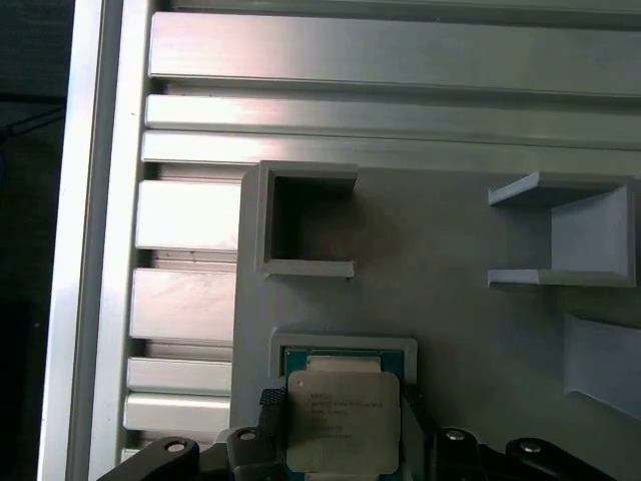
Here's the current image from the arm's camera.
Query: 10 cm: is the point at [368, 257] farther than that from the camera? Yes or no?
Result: Yes
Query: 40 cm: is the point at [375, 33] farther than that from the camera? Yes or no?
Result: No
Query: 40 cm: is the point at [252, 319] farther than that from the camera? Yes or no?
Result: No
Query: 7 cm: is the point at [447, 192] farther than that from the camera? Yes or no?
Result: Yes
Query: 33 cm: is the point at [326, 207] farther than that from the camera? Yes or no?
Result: No
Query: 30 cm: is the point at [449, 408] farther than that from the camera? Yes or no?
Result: No
